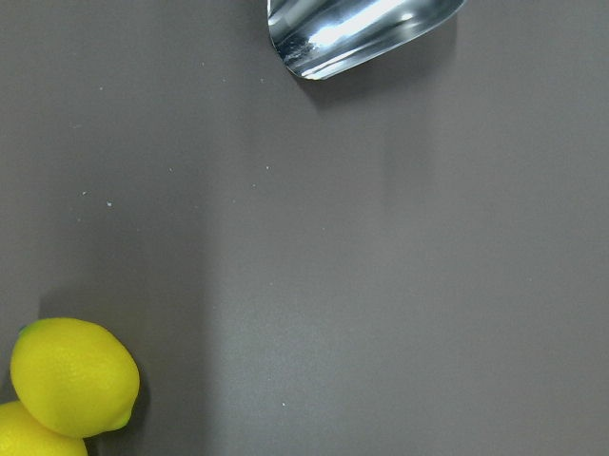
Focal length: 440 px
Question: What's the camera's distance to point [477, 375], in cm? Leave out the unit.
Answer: 34.5

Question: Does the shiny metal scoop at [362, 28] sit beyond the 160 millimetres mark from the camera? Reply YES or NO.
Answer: YES.

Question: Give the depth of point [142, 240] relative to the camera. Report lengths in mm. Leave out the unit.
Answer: 326

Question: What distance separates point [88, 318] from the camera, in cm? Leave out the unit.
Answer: 32.9

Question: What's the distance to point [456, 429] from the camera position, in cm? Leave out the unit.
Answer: 34.8

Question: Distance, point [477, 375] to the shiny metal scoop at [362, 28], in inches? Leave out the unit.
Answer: 10.8

